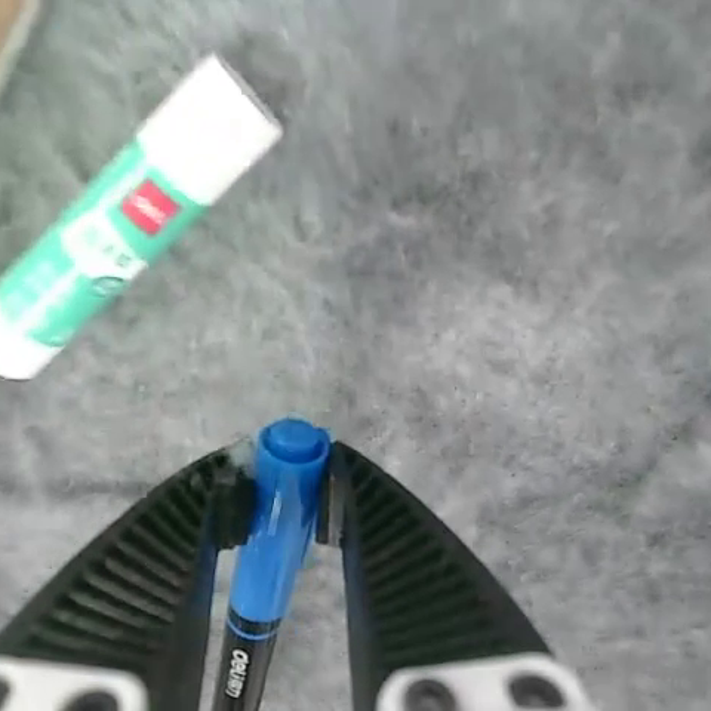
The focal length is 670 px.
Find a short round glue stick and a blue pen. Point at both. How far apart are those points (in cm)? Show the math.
Short round glue stick: at (113, 221), depth ≈ 14.0 cm
Blue pen: at (268, 557), depth ≈ 12.9 cm
Difference across the image ≈ 7.5 cm
Depth difference = 14.0 - 12.9 = 1.1 cm
Total distance = √(difference across the image² + depth difference²) = √(7.5² + 1.1²) = 7.6 cm
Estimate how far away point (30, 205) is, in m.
0.157
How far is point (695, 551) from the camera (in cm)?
18.5
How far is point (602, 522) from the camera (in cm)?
18.3
